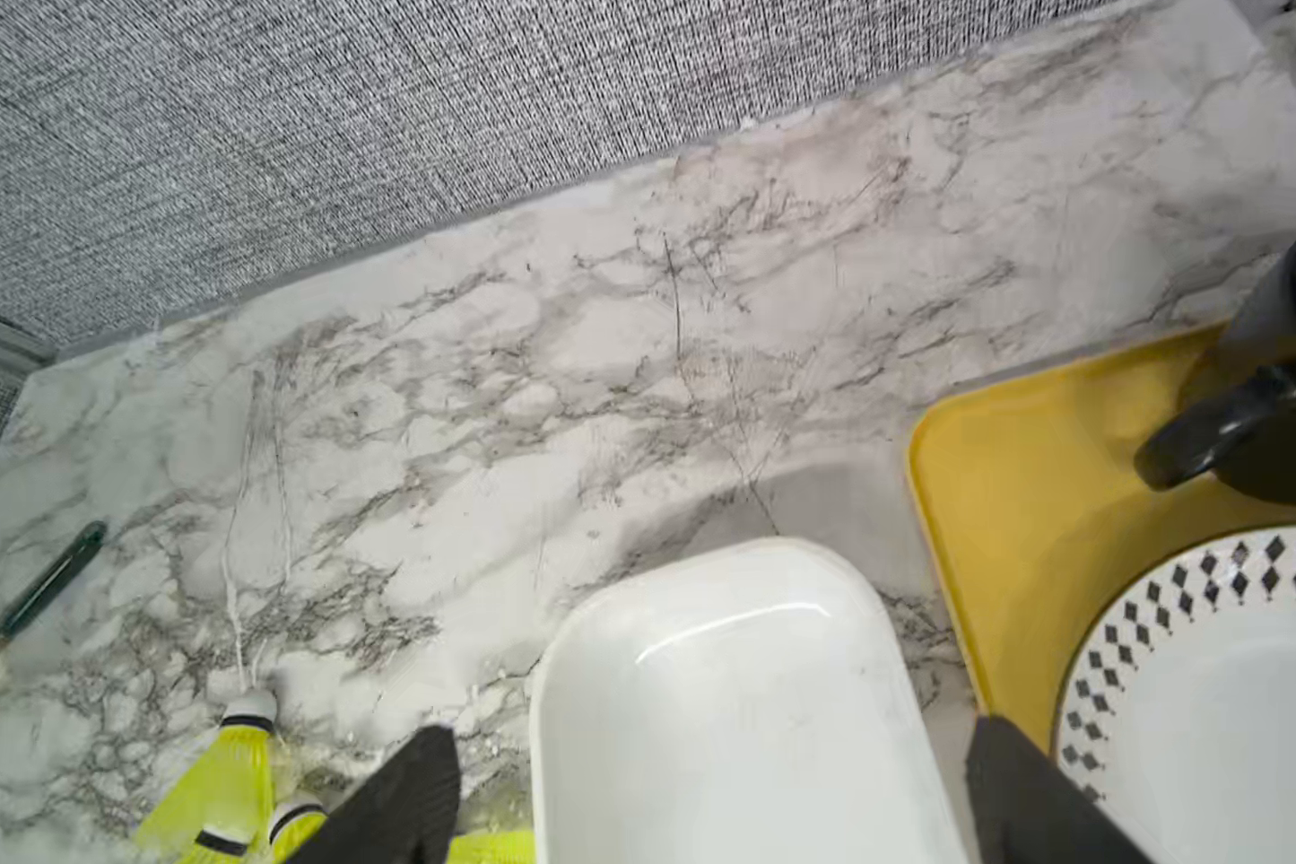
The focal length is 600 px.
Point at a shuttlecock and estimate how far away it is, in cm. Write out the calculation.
Pixel: (220, 798)
Endpoints: (195, 762), (270, 817)
Size in the image = √((270 - 195)² + (817 - 762)²) = 93 px
Actual size ≈ 5.4 cm
Distance = focal length × actual size / size in the image = 600 × 5.4 / 93 = 34.8 cm
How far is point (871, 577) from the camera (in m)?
0.319
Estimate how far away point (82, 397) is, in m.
0.604
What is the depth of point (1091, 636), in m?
0.243
